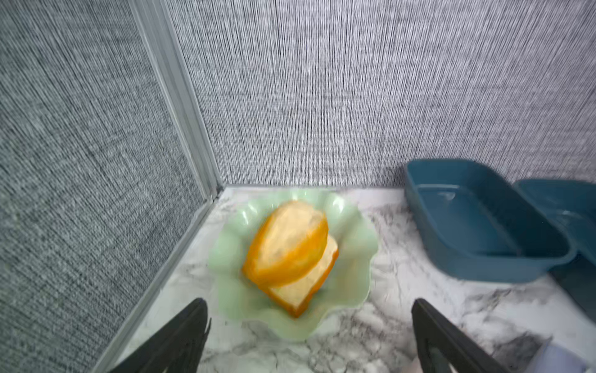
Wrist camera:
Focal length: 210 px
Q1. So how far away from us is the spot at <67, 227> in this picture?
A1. around 24.5 centimeters

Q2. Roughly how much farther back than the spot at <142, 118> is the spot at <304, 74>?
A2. around 6.5 centimeters

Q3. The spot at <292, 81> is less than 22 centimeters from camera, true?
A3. no

